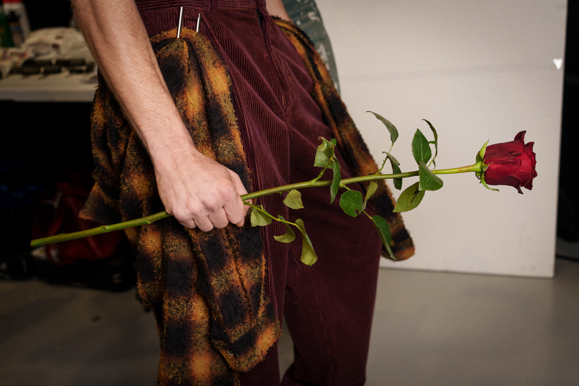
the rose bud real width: 0.056 metres
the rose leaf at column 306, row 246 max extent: 0.051 metres
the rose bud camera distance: 0.576 metres
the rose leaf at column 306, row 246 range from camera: 0.649 metres
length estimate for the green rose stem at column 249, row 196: 0.512 metres
